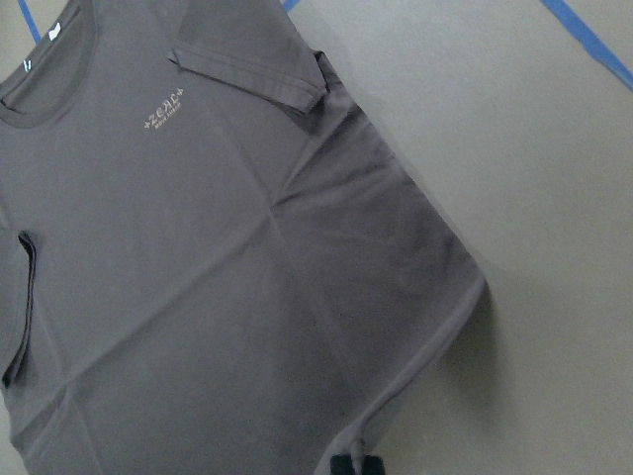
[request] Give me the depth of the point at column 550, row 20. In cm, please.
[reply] about 30.0 cm
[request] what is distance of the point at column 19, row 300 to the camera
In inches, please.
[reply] about 18.7 in
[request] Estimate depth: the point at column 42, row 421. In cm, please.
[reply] about 44.8 cm
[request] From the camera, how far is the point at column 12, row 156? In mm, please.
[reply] about 501 mm
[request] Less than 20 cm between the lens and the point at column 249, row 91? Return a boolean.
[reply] false
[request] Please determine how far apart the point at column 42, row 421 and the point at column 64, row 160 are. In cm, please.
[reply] about 25.9 cm
